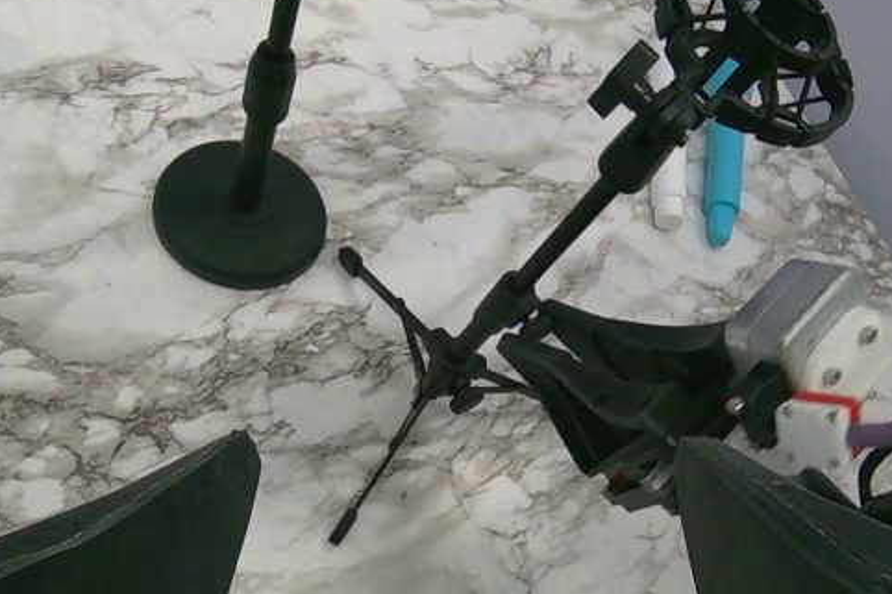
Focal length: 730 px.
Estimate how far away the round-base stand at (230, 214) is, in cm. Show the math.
Physical size ≈ 10.8 cm
Edge pixels: (154, 195), (324, 238)
Size in the image = sqrt((324 - 154)^2 + (238 - 195)^2) = 175 px
Depth = focal length * physical size / size in the image = 730 * 10.8 / 175 = 45.1 cm
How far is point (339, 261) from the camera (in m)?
0.496
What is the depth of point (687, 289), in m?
0.634
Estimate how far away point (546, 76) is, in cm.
66.9
